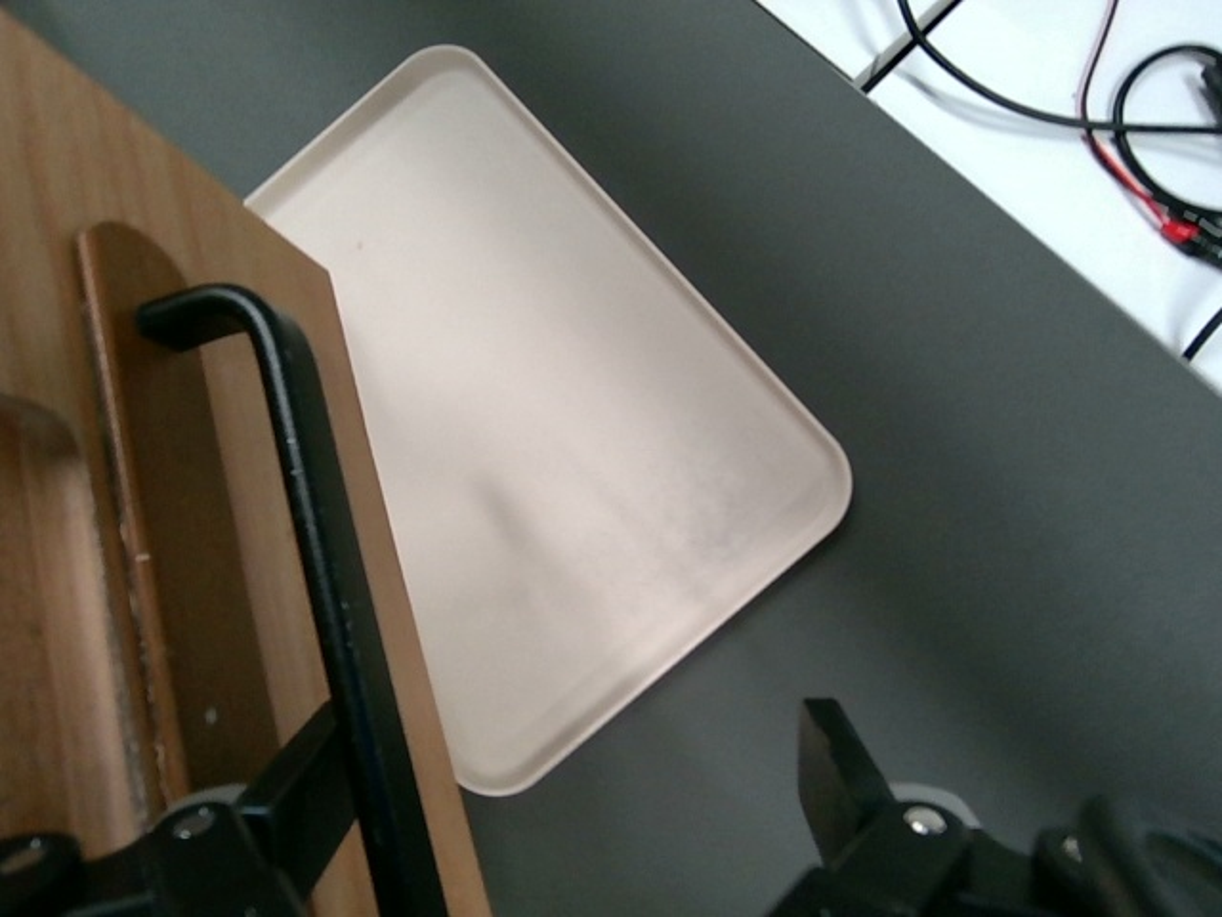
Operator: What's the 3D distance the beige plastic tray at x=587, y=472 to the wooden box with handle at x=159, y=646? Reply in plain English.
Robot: I get 28.5 cm.
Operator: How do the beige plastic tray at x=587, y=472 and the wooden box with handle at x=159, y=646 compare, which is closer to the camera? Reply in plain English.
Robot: The wooden box with handle.
